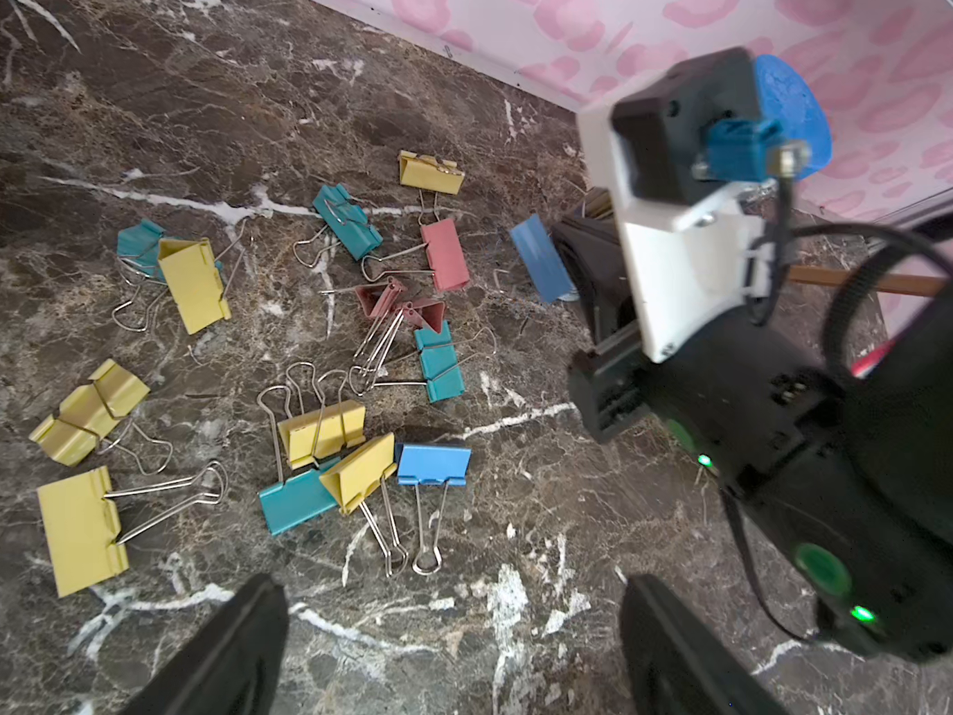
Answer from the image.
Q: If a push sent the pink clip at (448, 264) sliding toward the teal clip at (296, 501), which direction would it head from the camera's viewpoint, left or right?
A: Left
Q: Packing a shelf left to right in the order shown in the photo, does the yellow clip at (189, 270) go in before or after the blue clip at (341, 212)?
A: Before
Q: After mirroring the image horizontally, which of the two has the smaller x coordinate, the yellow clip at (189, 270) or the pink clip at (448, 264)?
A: The pink clip
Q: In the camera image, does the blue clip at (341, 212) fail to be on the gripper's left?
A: No
